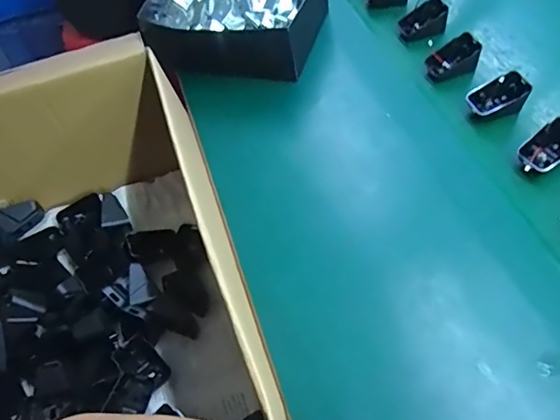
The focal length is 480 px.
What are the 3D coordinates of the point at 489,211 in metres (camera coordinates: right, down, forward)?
(0.234, 0.002, 0.525)

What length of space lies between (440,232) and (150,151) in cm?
45.0

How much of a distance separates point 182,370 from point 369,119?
401mm

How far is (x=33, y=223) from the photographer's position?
734 mm

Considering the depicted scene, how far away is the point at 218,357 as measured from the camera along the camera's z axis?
23.76 inches

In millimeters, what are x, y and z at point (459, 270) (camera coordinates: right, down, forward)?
(186, 63, 487)

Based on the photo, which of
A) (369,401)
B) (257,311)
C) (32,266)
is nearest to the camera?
(369,401)

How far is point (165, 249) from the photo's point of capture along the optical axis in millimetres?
673

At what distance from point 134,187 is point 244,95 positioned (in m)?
0.239

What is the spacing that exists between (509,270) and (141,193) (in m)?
0.546

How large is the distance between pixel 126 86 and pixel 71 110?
80mm

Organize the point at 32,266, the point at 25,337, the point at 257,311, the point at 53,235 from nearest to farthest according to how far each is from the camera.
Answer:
1. the point at 257,311
2. the point at 25,337
3. the point at 32,266
4. the point at 53,235

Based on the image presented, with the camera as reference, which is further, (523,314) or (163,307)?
(163,307)

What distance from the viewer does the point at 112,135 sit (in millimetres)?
701

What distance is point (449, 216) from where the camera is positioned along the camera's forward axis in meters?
0.526

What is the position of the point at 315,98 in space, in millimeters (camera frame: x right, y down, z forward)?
(49, -152, 661)

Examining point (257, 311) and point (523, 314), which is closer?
point (523, 314)

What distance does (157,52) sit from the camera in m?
0.715

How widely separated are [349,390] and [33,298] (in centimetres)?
41.0

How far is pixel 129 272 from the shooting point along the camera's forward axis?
63.9 centimetres

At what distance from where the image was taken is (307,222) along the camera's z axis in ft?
1.829

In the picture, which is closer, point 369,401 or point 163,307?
point 369,401

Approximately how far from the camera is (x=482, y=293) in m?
0.466
